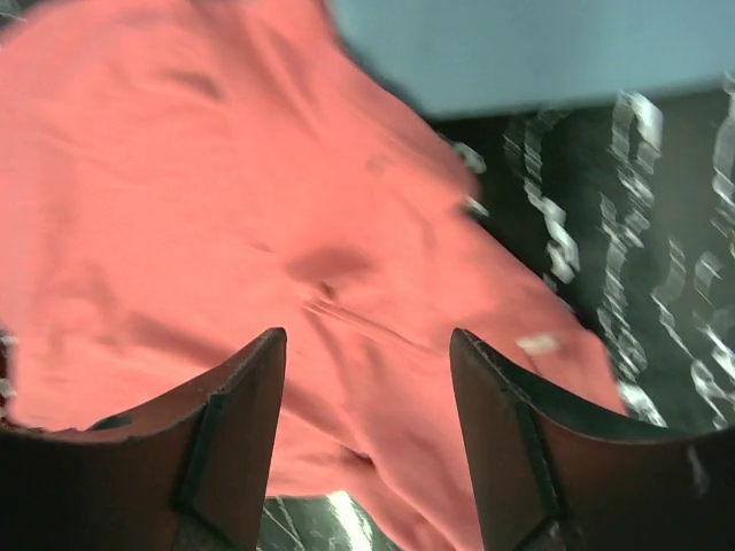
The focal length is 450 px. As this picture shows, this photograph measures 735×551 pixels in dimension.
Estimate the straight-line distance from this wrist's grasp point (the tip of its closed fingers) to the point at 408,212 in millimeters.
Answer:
154

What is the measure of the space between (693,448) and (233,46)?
302mm

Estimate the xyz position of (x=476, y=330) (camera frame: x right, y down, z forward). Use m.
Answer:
(0.074, 0.035, 0.319)

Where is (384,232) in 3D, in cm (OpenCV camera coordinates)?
(0.8, -3.2, 30.1)

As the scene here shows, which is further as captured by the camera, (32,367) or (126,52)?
(32,367)

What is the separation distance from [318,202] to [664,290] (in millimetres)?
230

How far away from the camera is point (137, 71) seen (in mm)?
303

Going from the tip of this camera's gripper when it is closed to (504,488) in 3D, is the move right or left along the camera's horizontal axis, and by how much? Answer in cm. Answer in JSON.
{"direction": "right", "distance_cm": 2.9}

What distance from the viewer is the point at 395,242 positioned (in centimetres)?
30.3

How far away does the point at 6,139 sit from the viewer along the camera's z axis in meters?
0.364

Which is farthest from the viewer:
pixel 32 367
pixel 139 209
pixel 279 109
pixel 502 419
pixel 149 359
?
pixel 32 367

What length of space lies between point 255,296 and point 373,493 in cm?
20.6

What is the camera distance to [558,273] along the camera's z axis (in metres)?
0.298

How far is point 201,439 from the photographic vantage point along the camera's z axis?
0.253 feet

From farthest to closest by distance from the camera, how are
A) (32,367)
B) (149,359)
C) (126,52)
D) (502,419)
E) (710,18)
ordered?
(32,367)
(149,359)
(126,52)
(710,18)
(502,419)

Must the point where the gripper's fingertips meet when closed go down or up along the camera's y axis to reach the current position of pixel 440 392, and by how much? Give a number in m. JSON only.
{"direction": "down", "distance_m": 0.069}

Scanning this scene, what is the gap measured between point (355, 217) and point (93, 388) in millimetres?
359

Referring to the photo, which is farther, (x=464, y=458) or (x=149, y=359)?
(x=149, y=359)

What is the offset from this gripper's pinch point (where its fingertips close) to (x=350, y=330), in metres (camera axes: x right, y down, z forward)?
(-0.015, 0.020, 0.205)

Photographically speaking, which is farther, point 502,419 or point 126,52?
point 126,52

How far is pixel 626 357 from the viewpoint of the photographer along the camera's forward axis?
309 mm

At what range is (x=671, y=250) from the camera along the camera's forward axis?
0.275 metres

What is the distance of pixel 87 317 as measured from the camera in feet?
1.394

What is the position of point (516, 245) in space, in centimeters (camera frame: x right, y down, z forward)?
(9.6, -2.3, 29.8)

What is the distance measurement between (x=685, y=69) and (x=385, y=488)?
1.191ft

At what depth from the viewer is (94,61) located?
1.017ft

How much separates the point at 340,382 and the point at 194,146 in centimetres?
21.4
